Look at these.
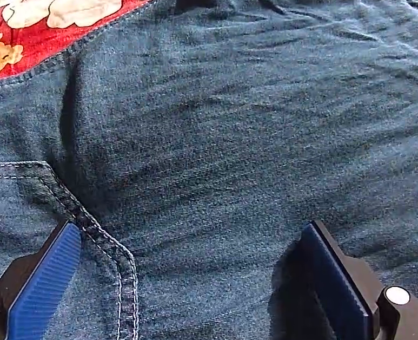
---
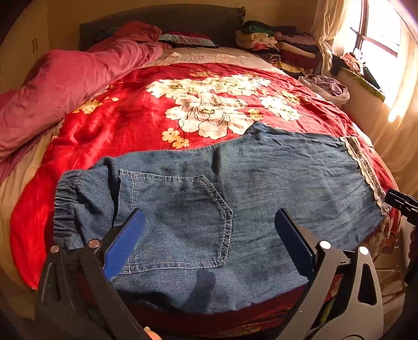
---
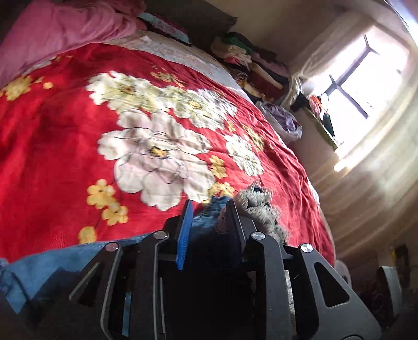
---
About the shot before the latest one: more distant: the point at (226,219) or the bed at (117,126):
the bed at (117,126)
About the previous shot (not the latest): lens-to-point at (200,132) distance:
24.8 cm
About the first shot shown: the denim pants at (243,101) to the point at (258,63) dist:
2.4 cm
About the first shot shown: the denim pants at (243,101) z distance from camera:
12.9 cm
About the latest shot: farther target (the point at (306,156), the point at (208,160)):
the point at (306,156)
